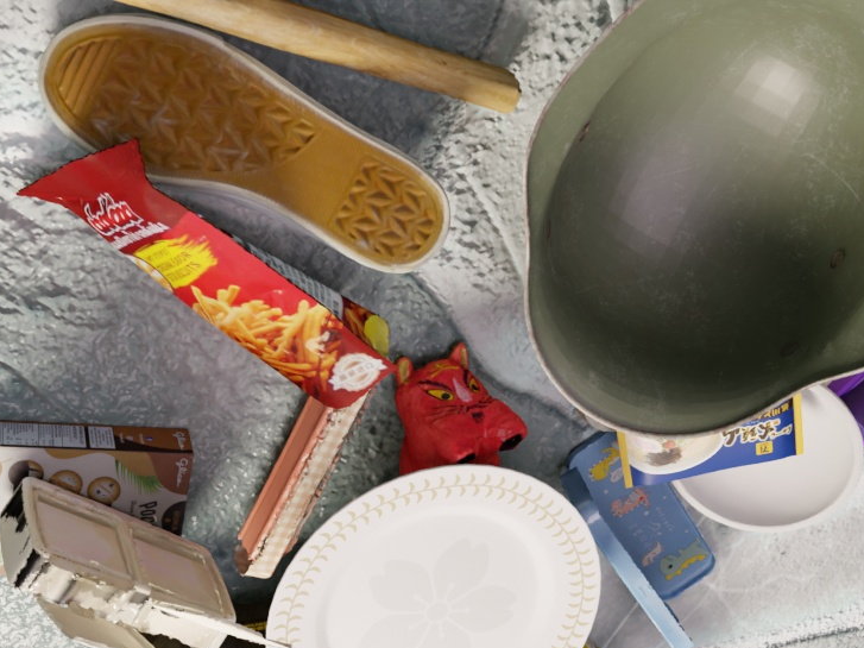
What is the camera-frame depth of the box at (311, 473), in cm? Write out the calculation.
Opposite edges: (371, 390), (240, 572)
True span across the view ≈ 15.6 cm
Span in pixels = √((371 - 240)² + (572 - 390)²) = 224 px
Focal length ≈ 1090 px
Distance = focal length · true span / span in pixels = 1090 · 15.6 / 224 = 75.9 cm
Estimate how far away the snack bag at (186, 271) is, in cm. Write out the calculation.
Opposite edges: (67, 163), (381, 380)
True span across the view ≈ 22.0 cm
Span in pixels = √((381 - 67)² + (380 - 163)²) = 382 px
Distance = focal length · true span / span in pixels = 1090 · 22.0 / 382 = 62.8 cm
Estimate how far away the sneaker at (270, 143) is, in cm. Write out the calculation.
Opposite edges: (51, 44), (447, 234)
True span across the view ≈ 24.9 cm
Span in pixels = √((447 - 51)² + (234 - 44)²) = 439 px
Distance = focal length · true span / span in pixels = 1090 · 24.9 / 439 = 61.8 cm
